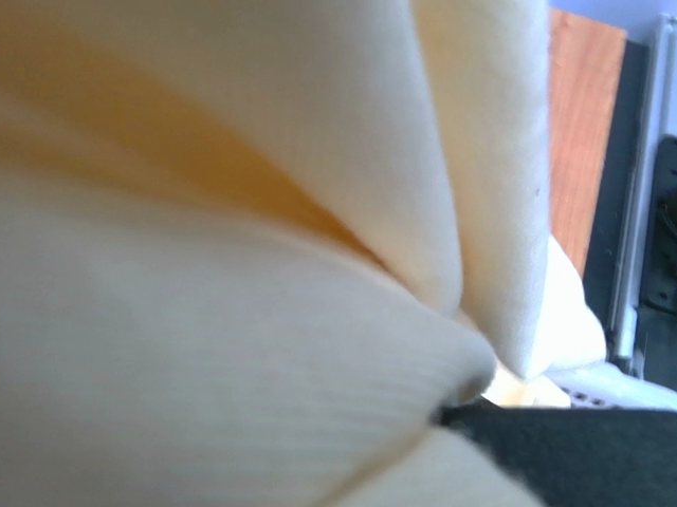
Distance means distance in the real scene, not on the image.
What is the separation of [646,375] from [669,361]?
0.078ft

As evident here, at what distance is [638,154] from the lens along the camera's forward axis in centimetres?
43.8

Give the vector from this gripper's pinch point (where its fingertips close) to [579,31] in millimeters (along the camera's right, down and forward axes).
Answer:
(275, -287, 372)

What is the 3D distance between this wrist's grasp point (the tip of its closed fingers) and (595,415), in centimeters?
11.7

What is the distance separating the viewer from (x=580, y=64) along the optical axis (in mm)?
493

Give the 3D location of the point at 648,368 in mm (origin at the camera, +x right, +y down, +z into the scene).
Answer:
(245, 91, 337)

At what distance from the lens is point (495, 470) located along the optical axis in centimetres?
3.0

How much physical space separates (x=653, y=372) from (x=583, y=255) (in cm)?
11.0

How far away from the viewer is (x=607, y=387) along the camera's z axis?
0.749 ft

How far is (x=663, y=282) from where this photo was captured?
364mm

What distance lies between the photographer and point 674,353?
34.0 centimetres

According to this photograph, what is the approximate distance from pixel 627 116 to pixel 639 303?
226mm

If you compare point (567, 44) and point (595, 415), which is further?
point (567, 44)

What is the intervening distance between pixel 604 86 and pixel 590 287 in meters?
0.251

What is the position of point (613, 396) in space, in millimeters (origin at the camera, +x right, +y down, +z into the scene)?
(145, 76, 227)

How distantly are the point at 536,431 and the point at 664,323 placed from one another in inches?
16.26

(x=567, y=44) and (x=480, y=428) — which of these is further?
(x=567, y=44)

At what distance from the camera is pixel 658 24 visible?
53.1 cm

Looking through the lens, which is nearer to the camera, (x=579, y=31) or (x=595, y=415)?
(x=595, y=415)

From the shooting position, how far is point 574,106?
465 mm

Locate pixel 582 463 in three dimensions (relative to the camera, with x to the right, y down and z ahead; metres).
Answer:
(0.017, 0.014, 0.030)

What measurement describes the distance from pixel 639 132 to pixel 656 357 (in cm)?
25.1

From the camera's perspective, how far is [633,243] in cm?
39.0

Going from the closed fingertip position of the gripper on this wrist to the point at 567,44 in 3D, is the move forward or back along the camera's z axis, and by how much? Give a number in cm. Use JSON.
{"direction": "forward", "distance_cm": 36.0}
